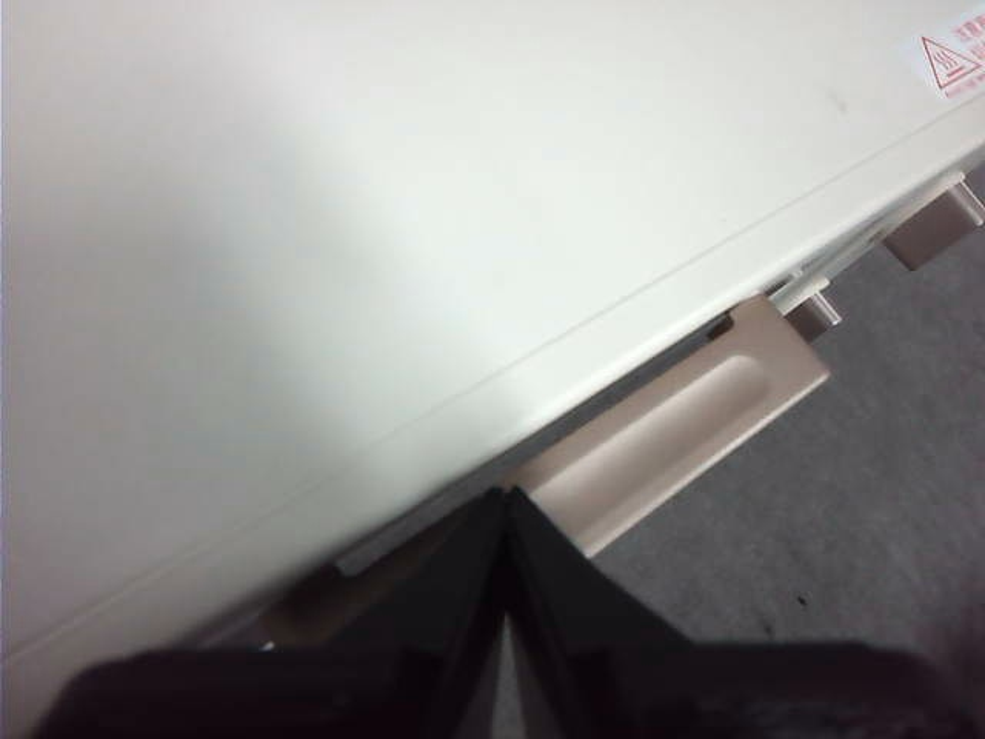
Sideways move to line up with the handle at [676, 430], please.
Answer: Right 37 mm.
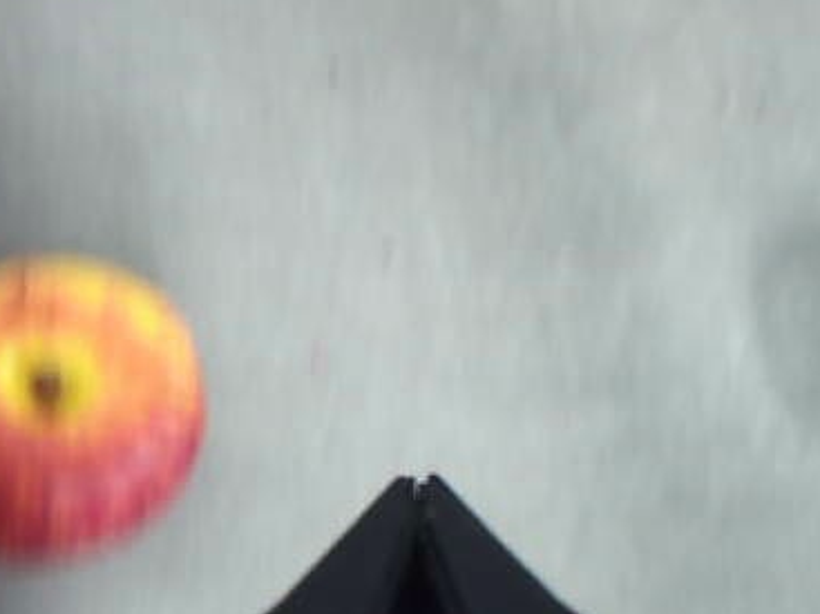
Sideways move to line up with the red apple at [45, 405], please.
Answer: Left 85 mm.
